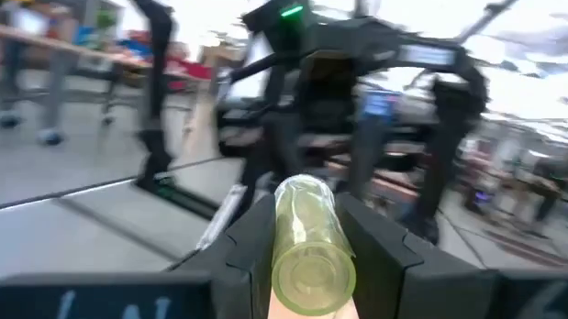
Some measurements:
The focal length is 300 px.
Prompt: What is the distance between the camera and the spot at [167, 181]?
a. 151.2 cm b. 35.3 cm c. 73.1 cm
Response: c.

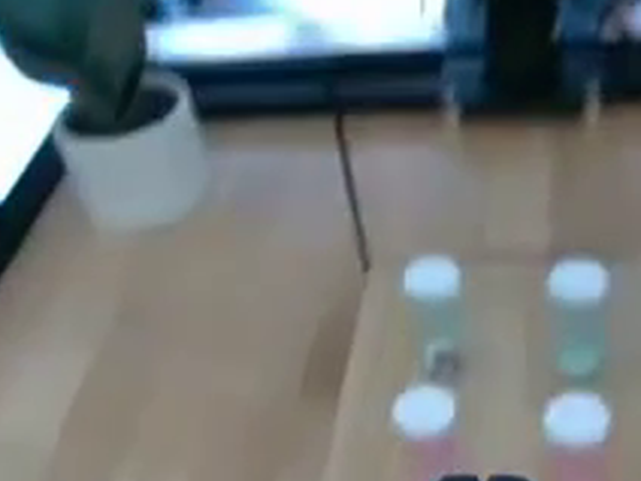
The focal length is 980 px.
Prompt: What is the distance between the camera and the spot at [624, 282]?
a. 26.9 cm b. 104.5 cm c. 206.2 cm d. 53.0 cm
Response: d.

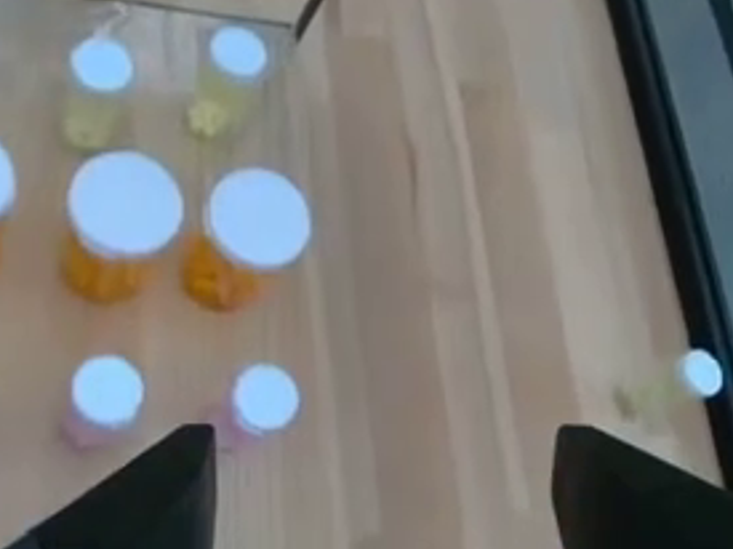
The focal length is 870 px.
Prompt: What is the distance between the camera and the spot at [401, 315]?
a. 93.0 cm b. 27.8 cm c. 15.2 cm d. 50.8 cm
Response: d.

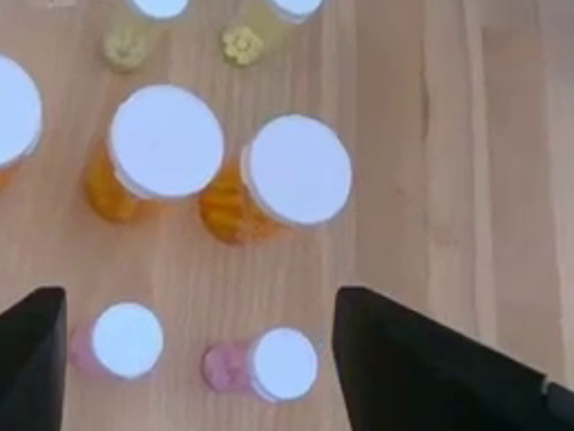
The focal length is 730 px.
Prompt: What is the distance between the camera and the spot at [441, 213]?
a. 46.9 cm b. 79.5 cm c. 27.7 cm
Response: a.

